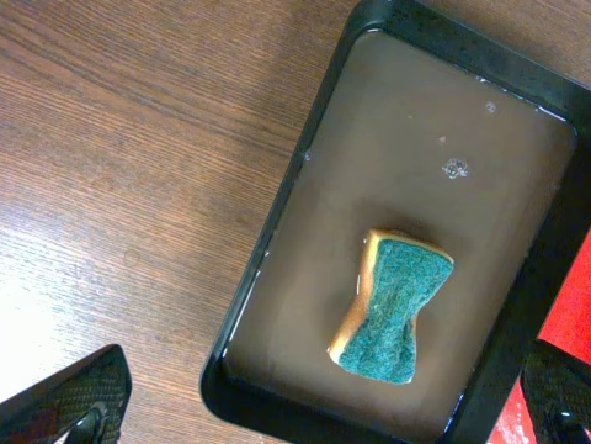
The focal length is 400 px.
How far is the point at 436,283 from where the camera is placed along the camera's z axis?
250 millimetres

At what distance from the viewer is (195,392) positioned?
0.285m

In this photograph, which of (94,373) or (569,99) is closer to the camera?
(94,373)

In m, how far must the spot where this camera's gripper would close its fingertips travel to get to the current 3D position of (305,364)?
0.196

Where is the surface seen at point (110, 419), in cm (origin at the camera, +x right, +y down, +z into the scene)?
(-4.0, 4.3, 9.0)

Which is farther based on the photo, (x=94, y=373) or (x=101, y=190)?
(x=101, y=190)

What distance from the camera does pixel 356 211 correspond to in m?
0.269

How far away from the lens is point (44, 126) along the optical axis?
0.870 ft

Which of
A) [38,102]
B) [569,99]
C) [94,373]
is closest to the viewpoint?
[94,373]

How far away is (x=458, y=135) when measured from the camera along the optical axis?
0.263m

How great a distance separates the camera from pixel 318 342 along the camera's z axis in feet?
0.912

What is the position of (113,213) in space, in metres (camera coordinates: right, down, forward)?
(-0.118, -0.005, 0.271)

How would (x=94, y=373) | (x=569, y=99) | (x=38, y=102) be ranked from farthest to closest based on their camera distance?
(x=38, y=102), (x=569, y=99), (x=94, y=373)

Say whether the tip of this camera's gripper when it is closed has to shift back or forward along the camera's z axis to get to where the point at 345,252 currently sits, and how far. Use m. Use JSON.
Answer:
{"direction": "forward", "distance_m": 0.176}

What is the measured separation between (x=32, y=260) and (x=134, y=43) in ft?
0.509

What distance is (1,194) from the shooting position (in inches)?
10.60

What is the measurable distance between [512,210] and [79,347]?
1.024 ft

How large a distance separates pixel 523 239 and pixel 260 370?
0.680 feet

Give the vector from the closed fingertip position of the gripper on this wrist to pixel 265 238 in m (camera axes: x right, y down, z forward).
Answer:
(-0.026, -0.023, 0.168)

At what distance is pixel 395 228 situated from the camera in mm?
270

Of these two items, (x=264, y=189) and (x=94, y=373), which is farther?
(x=264, y=189)

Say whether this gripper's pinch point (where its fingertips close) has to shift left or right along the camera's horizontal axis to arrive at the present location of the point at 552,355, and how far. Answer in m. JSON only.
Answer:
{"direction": "right", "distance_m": 0.047}

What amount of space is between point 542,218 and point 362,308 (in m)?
0.144

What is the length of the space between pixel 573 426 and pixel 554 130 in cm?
24.8

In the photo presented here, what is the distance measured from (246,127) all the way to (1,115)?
0.499ft

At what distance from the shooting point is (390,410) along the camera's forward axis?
283 mm

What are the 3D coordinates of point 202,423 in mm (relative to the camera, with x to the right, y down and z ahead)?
(-65, 143, 287)
